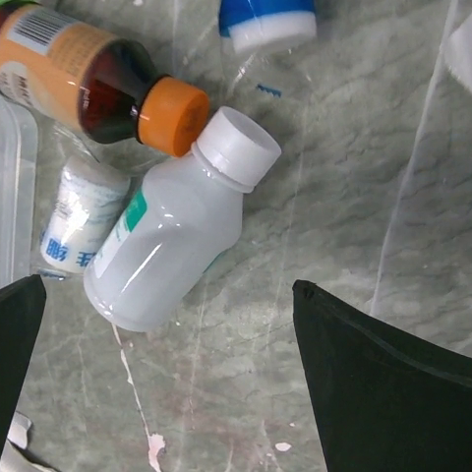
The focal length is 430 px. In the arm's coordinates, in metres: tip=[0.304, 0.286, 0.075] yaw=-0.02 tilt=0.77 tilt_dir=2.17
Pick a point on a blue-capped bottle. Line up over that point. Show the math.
Blue-capped bottle: pixel (267, 25)
Going straight down, the gripper lands at: (199, 265)
Gap right in the image ~ 0.021 m
Gap up in the image ~ 0.087 m
Image right, in the arm's axes = (cos(yaw), sin(yaw)) = (cos(-0.02), sin(-0.02)) = (1.000, -0.020)
Image up, in the arm's axes = (-sin(yaw), cos(yaw)) = (0.020, 1.000)
Move = gap right * image right + gap up * image up = 0.021 * (1.000, -0.020) + 0.087 * (0.020, 1.000) = (0.023, 0.087) m
Target = tip + move = (0.304, 0.286) + (0.023, 0.087) = (0.327, 0.373) m
Distance to move = sqrt(0.023**2 + 0.087**2) = 0.090 m
Lined up before moving (within 0.02 m)? 0.090 >= 0.02, so no
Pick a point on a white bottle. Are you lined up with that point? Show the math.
White bottle: pixel (178, 225)
Going straight down, the gripper lands at: (199, 265)
Gap right in the image ~ -0.005 m
Gap up in the image ~ 0.018 m
Image right, in the arm's axes = (cos(yaw), sin(yaw)) = (cos(-0.02), sin(-0.02)) = (1.000, -0.020)
Image up, in the arm's axes = (-sin(yaw), cos(yaw)) = (0.020, 1.000)
Move = gap right * image right + gap up * image up = -0.005 * (1.000, -0.020) + 0.018 * (0.020, 1.000) = (-0.005, 0.018) m
Target = tip + move = (0.304, 0.286) + (-0.005, 0.018) = (0.299, 0.304) m
Distance to move = sqrt((-0.005)**2 + 0.018**2) = 0.019 m
Lined up (within 0.02 m)? 0.019 < 0.02, so yes
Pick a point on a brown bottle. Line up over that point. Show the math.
Brown bottle: pixel (77, 73)
Going straight down, the gripper lands at: (199, 265)
Gap right in the image ~ -0.047 m
Gap up in the image ~ 0.074 m
Image right, in the arm's axes = (cos(yaw), sin(yaw)) = (cos(-0.02), sin(-0.02)) = (1.000, -0.020)
Image up, in the arm's axes = (-sin(yaw), cos(yaw)) = (0.020, 1.000)
Move = gap right * image right + gap up * image up = -0.047 * (1.000, -0.020) + 0.074 * (0.020, 1.000) = (-0.046, 0.075) m
Target = tip + move = (0.304, 0.286) + (-0.046, 0.075) = (0.258, 0.361) m
Distance to move = sqrt((-0.046)**2 + 0.075**2) = 0.088 m
Lined up before moving (within 0.02 m)? 0.088 >= 0.02, so no
